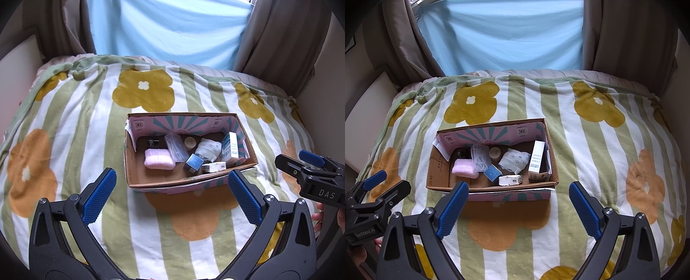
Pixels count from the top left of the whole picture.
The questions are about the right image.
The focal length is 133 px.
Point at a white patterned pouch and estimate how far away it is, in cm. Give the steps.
Position in the image: (515, 161)
Edges: (503, 155), (526, 165)
Size in pixels = sqrt((526 - 503)^2 + (165 - 155)^2) = 25 px
Physical size: about 6.7 cm
Distance = focal length * physical size / size in pixels = 133 * 6.7 / 25 = 35.6 cm
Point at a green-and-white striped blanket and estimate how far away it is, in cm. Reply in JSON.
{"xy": [593, 146], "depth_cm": 38.0}
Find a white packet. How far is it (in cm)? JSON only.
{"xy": [510, 180], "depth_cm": 29.3}
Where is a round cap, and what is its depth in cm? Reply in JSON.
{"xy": [495, 153], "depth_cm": 37.1}
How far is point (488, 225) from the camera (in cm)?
29.6
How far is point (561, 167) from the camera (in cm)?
35.6
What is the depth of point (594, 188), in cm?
31.2
